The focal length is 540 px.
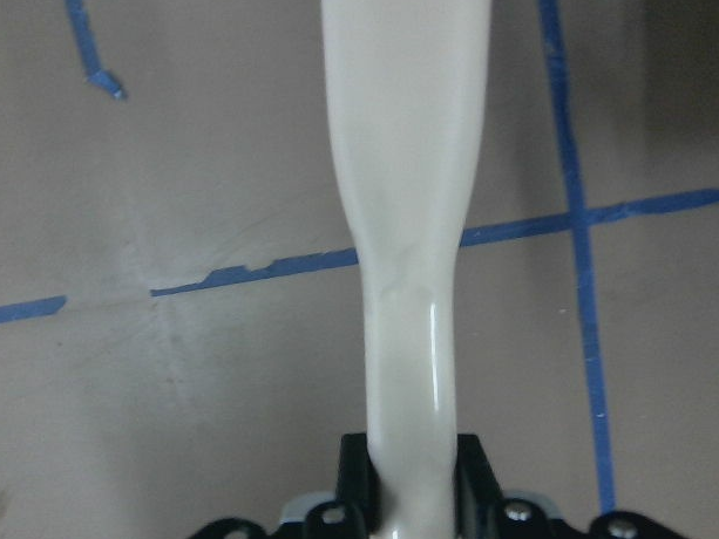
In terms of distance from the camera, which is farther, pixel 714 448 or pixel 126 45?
pixel 714 448

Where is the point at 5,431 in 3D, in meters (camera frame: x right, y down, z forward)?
(-0.223, 0.102, 0.342)

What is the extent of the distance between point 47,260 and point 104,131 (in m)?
0.084

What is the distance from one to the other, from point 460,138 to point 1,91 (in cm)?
28.3

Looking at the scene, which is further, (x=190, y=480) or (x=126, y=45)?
(x=190, y=480)

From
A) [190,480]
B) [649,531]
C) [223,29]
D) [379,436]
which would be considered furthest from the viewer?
[190,480]

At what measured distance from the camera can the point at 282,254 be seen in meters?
0.315

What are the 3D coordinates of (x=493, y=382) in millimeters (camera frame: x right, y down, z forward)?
(80, 68, 325)

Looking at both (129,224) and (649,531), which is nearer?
(649,531)

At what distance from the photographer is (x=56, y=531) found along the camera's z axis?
1.163 ft

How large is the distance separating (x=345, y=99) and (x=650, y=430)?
0.296m

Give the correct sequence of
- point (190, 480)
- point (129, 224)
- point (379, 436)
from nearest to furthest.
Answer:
1. point (379, 436)
2. point (129, 224)
3. point (190, 480)

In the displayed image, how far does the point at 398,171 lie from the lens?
14.0 cm

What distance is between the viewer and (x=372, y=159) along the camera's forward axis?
0.460 ft

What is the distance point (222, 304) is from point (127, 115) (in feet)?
0.383

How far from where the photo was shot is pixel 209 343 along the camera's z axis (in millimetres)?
326

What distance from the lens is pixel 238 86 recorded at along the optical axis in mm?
298

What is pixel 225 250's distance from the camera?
31.5 cm

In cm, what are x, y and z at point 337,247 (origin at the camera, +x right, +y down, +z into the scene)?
(-1.3, -1.2, 31.3)

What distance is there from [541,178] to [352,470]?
0.721 ft

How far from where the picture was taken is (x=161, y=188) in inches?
12.20

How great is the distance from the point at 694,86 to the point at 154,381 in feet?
1.144

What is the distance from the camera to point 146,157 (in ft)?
1.007
